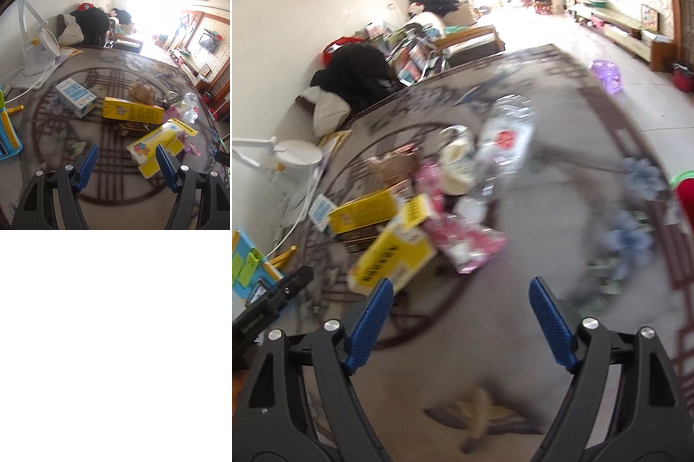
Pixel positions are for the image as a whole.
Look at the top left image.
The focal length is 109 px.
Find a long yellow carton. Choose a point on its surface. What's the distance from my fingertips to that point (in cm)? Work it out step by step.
Where the fingertips would meet: pixel (126, 147), depth: about 13.1 cm
Long yellow carton: pixel (133, 113), depth: about 22.2 cm
Ahead = object depth - fingertip depth = 22.2 - 13.1 = 9.1 cm
Right of the fingertips: about 1.3 cm
Down from the fingertips: about -4.7 cm
Straight-line distance = sqrt(ahead^2 + right^2 + down^2) = sqrt(9.1^2 + 1.3^2 + (-4.7)^2) = 10.3 cm
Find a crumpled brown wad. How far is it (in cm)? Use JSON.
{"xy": [142, 91], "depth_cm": 26.4}
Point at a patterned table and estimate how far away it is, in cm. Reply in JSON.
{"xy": [109, 209], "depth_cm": 14.7}
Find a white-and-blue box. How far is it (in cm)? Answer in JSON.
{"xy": [76, 97], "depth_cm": 22.0}
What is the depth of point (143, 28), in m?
3.637
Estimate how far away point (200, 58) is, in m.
2.248
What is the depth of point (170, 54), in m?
3.280
